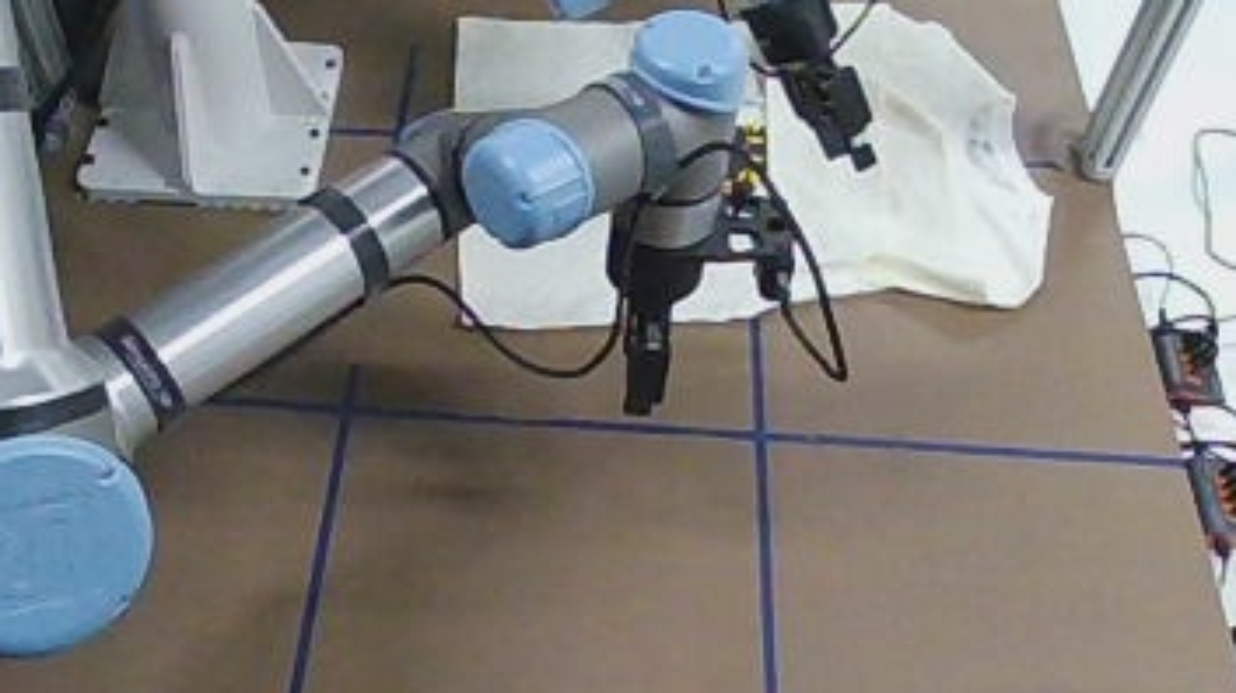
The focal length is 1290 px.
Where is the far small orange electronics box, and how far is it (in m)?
(1185, 355), 1.380 m
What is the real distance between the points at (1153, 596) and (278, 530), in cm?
78.0
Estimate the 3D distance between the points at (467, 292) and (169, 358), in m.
0.567
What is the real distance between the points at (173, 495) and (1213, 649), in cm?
92.9
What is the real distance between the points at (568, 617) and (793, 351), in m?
0.376
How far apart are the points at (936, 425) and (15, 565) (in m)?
0.902
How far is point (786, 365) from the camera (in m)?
1.286
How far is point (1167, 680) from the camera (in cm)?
108.8
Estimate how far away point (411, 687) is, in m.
1.085
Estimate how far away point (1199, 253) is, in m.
1.516
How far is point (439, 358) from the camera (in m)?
1.287
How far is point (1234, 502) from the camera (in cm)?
127.7
